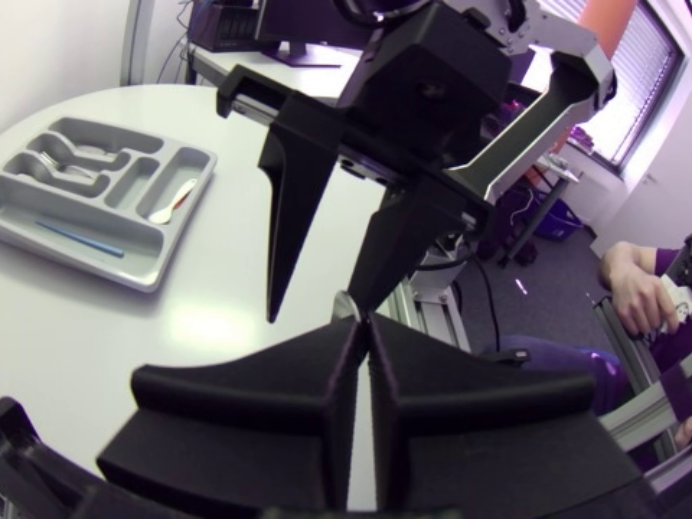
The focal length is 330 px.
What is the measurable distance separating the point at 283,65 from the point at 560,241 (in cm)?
257.0

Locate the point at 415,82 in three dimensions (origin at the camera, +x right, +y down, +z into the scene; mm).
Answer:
(27, -68, 111)

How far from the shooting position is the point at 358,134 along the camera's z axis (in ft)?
0.44

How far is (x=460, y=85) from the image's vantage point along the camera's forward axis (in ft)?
0.33

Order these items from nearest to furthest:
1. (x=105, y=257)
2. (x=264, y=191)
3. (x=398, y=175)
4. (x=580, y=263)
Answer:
(x=398, y=175) → (x=105, y=257) → (x=264, y=191) → (x=580, y=263)

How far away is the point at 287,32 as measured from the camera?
997 mm

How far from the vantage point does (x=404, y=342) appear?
0.08 meters

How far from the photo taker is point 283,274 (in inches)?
5.56

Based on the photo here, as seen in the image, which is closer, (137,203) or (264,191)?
(137,203)

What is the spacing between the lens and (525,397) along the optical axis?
0.04 metres

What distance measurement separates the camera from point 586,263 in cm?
233.4

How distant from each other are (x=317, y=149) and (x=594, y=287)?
2.84 m

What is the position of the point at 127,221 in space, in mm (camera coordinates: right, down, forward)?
(-267, -41, 333)

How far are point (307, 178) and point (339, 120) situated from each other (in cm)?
3.0

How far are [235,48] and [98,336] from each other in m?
1.25

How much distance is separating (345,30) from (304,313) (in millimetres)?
1330

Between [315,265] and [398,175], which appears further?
[315,265]

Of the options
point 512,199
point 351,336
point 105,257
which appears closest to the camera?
point 351,336

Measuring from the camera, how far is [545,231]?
2.25 meters

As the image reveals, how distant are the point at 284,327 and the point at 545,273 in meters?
2.18

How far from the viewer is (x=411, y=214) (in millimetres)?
143

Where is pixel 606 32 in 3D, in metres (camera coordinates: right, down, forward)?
(1.815, -1.560, 1.301)

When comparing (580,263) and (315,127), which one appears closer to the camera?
(315,127)
